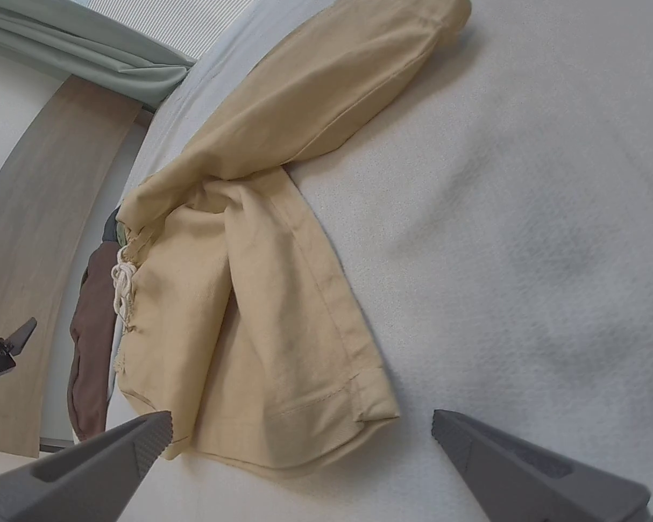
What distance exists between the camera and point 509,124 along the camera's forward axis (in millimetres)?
96

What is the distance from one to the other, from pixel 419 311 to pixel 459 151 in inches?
2.67

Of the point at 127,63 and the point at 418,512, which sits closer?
the point at 418,512

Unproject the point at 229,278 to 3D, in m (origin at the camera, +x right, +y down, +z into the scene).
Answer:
(-0.061, 0.011, 0.169)

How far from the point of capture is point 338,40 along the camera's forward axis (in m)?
0.175

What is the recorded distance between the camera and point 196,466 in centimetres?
15.1

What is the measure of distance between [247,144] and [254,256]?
0.256ft

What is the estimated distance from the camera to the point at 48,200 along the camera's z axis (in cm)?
69.2

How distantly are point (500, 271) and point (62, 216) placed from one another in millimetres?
1178

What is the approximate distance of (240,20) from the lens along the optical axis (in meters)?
0.674

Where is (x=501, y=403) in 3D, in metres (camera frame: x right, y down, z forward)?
(0.054, 0.042, 0.072)

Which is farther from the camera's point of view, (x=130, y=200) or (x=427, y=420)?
(x=130, y=200)

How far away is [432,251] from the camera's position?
10.4 centimetres

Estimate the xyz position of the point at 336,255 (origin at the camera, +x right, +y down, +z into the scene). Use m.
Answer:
(0.005, -0.003, 0.134)

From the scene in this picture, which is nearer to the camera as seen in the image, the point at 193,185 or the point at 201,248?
the point at 201,248

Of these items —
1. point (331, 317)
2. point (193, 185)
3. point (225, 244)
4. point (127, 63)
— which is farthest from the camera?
point (127, 63)

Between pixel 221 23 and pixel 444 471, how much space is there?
1.413 m

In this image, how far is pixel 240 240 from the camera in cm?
14.7

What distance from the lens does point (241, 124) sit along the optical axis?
0.162 metres

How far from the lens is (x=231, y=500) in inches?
4.84

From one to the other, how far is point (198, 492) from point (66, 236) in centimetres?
102.1

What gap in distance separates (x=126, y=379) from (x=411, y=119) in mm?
357

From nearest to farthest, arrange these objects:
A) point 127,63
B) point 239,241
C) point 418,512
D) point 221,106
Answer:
point 418,512 < point 239,241 < point 221,106 < point 127,63
